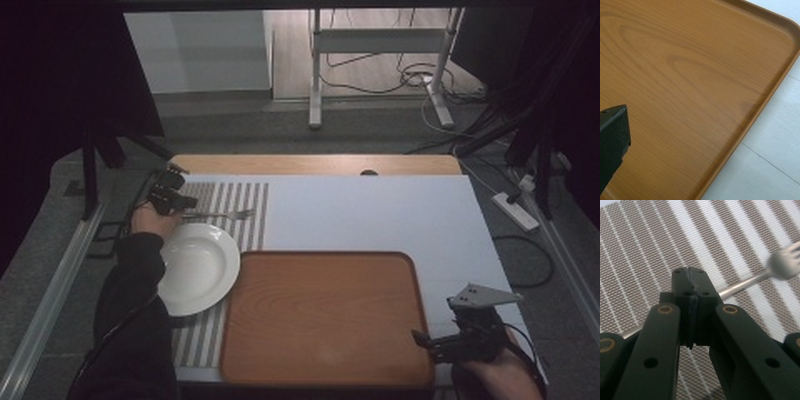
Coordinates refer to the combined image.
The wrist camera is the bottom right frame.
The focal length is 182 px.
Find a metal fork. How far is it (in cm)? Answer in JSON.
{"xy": [799, 258], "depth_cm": 14.6}
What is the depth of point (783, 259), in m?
0.145
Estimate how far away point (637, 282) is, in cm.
13.7
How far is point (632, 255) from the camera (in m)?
0.141
